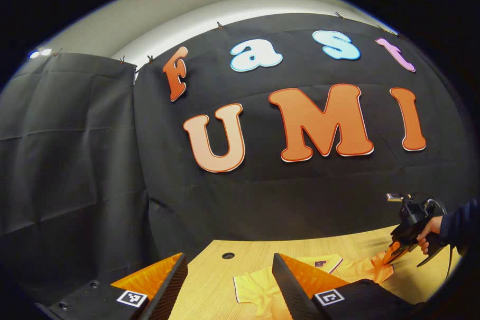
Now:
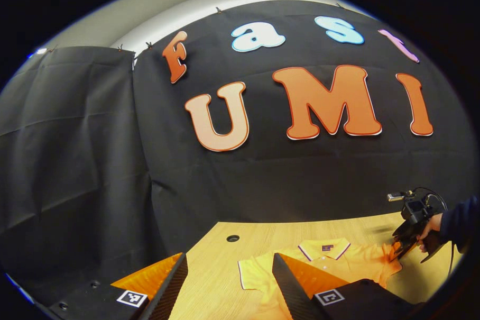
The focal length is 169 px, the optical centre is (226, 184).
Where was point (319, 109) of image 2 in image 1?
[312, 131]
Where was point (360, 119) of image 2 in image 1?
[353, 139]
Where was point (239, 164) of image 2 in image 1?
[235, 185]
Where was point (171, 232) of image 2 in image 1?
[167, 249]
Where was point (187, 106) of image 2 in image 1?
[185, 125]
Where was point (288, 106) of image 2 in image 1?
[283, 128]
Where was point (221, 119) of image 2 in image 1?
[218, 141]
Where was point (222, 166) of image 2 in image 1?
[218, 186]
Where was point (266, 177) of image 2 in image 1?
[261, 198]
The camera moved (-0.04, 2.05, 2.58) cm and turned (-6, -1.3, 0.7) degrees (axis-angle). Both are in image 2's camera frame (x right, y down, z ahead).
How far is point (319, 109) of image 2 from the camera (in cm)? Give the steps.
Same point in image 1: (312, 131)
Lens distortion: too large to triangulate
Estimated depth ≈ 46.9 cm
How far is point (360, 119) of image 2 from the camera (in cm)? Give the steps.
Same point in image 1: (353, 139)
Lens distortion: too large to triangulate
Estimated depth ≈ 40.7 cm
